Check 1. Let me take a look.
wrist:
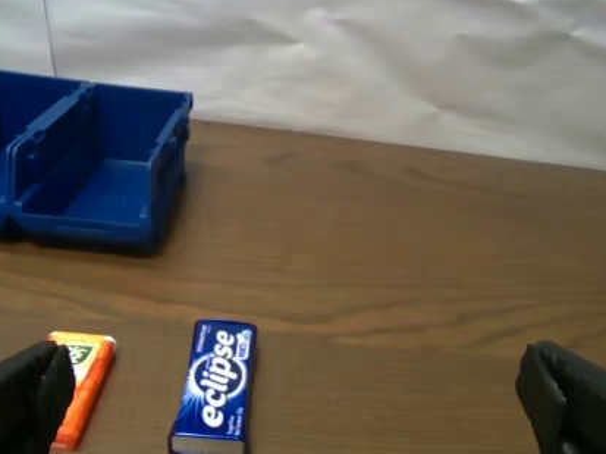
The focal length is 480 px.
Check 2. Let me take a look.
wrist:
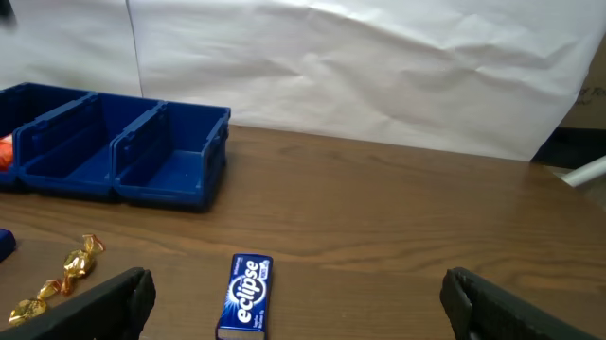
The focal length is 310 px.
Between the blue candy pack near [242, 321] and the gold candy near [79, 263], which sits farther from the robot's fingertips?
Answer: The gold candy
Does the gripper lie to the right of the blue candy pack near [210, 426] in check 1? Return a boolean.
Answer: True
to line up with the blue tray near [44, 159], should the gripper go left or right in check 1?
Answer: Left
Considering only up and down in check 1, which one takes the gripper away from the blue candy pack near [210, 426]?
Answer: Up
